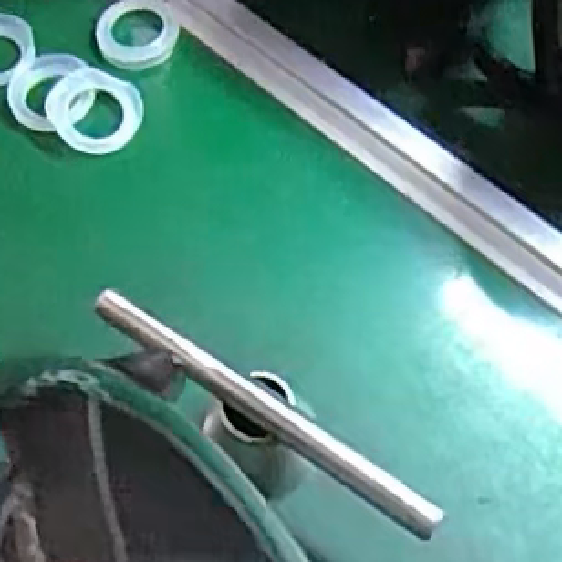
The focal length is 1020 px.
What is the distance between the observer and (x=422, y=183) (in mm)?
630

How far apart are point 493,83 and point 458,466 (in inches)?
10.42

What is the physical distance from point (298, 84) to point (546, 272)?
20.2 cm

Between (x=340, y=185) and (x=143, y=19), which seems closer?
(x=340, y=185)

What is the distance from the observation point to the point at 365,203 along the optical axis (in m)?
0.633

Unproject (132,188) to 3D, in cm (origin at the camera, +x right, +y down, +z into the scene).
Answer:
(-10.2, -6.3, 69.6)

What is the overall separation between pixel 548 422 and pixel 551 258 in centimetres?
9.7

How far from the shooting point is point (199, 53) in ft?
2.263

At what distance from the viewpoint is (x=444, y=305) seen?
1.956ft

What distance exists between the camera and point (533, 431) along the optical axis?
1.842 ft

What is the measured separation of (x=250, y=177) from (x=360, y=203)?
0.077 metres

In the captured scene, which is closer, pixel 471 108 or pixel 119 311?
pixel 119 311

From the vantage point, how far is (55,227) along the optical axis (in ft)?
2.348

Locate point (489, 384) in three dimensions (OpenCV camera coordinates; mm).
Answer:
(114, 56, 574)

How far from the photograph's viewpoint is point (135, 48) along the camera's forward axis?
0.691 metres

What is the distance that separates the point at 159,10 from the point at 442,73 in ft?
0.662

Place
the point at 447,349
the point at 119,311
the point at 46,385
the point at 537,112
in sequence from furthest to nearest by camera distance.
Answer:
the point at 537,112 > the point at 447,349 > the point at 119,311 > the point at 46,385

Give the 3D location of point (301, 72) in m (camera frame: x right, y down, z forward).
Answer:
(0.014, -0.139, 0.678)

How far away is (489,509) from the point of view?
542 mm

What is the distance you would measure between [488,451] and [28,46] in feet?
1.319

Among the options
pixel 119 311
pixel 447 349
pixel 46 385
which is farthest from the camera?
pixel 447 349

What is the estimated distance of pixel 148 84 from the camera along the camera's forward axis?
2.258 ft

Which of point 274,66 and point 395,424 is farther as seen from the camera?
point 274,66
